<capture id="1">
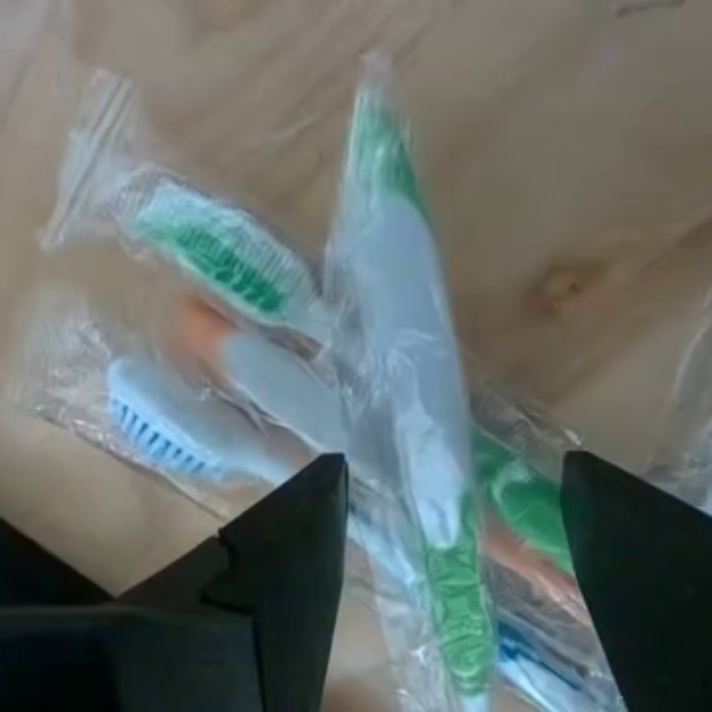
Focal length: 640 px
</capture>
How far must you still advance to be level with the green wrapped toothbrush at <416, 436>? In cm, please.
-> 0.9 centimeters
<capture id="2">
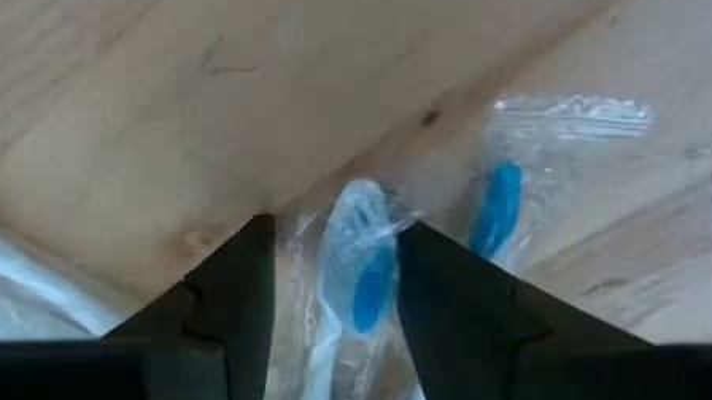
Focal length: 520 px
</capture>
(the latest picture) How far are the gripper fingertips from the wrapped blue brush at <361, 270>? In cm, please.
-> 1.0 centimeters
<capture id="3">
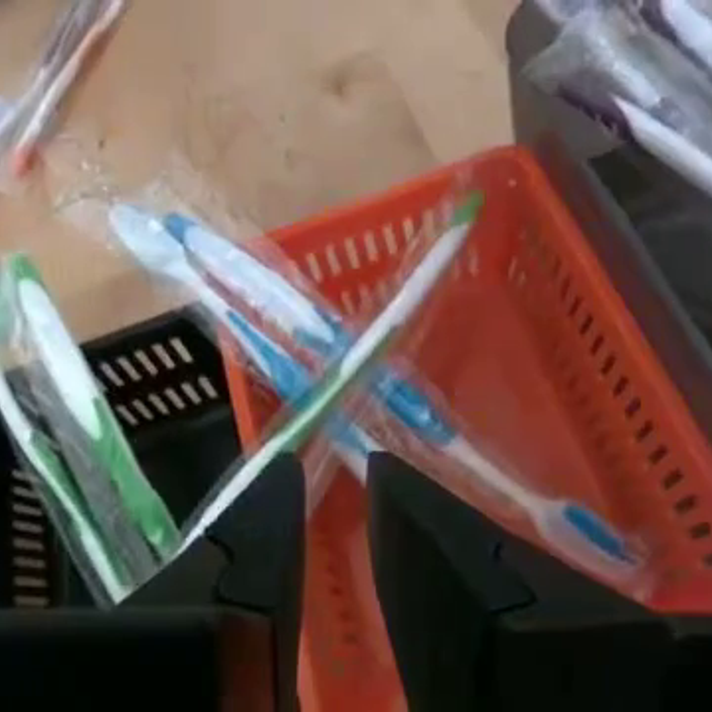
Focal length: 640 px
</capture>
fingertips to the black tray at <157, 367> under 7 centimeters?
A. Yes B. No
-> B. No
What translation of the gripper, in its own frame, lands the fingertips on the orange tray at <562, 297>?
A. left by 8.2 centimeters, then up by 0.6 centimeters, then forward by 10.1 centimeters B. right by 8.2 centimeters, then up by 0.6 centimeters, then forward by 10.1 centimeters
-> B. right by 8.2 centimeters, then up by 0.6 centimeters, then forward by 10.1 centimeters
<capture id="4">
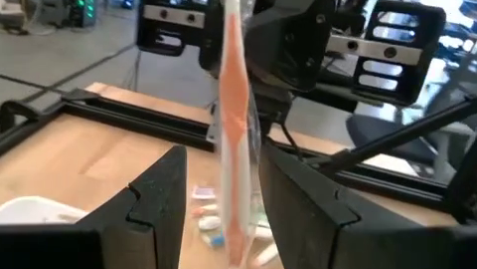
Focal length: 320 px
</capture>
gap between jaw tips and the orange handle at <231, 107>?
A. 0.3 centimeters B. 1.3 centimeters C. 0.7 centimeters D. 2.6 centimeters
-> D. 2.6 centimeters
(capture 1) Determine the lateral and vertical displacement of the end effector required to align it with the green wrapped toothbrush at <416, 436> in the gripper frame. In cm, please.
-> Left by 0.6 centimeters, then up by 0.3 centimeters
